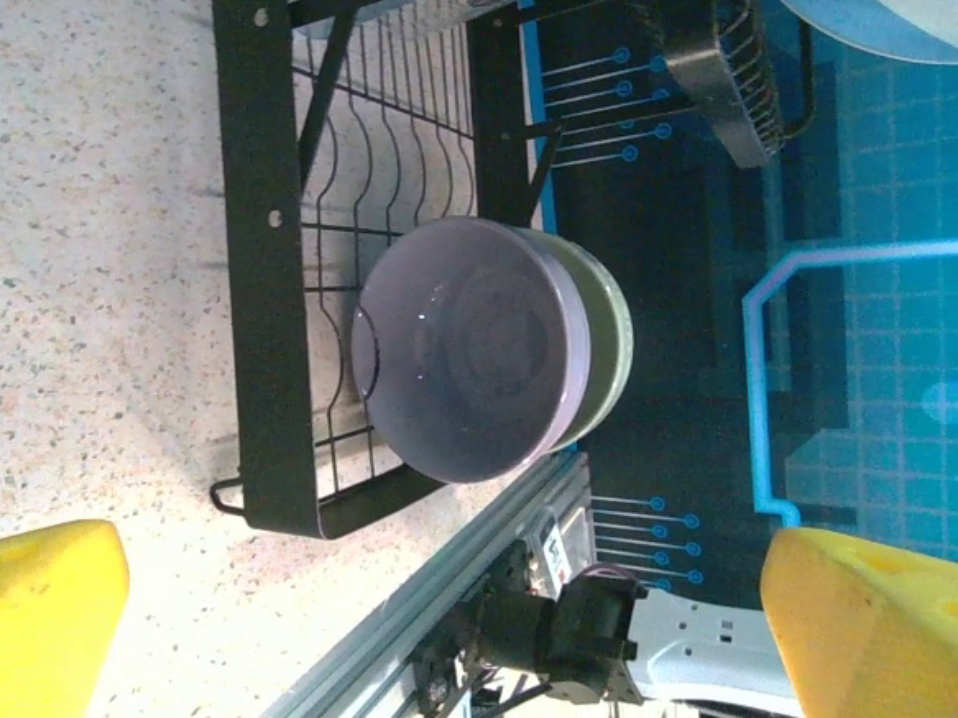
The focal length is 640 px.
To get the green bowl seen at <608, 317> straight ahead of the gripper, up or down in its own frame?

down

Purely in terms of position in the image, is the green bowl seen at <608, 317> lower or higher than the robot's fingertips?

higher

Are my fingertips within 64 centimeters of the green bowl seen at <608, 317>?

yes

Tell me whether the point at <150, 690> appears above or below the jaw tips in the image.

below

